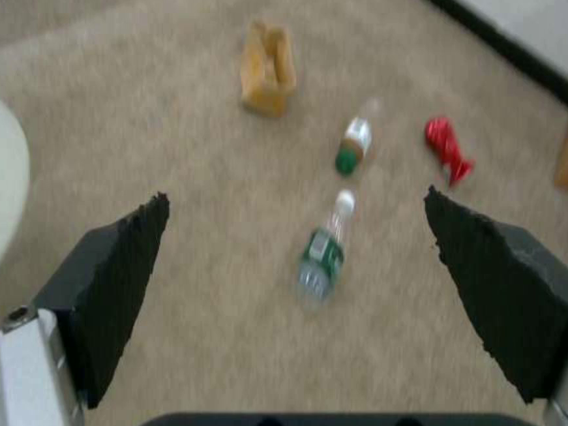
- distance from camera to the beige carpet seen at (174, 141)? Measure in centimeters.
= 58.9
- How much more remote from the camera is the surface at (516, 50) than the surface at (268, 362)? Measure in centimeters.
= 51.0
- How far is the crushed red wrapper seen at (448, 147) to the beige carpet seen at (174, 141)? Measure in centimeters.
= 56.2
